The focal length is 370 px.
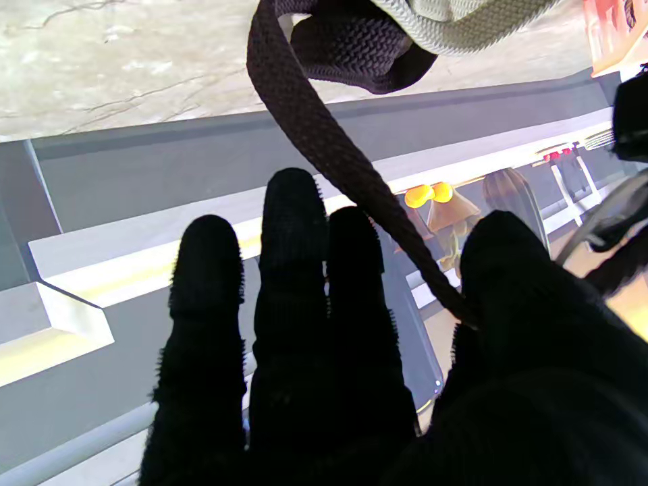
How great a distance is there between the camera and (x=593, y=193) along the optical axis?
75.0 centimetres

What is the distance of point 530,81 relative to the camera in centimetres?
71.3

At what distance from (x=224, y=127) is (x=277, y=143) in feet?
0.196

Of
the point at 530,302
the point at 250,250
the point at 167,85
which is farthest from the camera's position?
the point at 250,250

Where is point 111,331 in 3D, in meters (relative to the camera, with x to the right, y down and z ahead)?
(-0.176, 0.074, 0.323)

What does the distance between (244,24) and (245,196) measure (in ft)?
0.604

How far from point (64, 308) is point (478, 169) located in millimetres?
557

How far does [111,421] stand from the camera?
30.7cm

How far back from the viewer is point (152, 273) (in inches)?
13.65

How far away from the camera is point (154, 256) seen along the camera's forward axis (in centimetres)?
35.1

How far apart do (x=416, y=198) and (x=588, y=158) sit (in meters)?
0.549

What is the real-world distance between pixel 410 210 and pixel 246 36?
0.311 metres

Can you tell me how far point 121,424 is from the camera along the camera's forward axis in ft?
1.015

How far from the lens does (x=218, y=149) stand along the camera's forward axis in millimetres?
402

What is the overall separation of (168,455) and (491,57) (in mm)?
546

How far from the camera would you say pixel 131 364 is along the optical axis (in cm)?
32.2

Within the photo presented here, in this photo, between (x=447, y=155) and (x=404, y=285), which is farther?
(x=447, y=155)

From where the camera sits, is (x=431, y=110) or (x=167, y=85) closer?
(x=167, y=85)

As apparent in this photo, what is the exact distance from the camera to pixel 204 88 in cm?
32.7

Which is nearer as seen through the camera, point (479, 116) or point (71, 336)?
point (71, 336)

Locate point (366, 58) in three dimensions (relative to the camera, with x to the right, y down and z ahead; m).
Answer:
(0.028, -0.118, 0.233)

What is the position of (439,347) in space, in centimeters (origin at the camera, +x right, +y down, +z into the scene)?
(15.1, 13.6, 46.7)

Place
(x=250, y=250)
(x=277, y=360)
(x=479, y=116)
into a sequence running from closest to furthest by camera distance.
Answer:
1. (x=277, y=360)
2. (x=250, y=250)
3. (x=479, y=116)
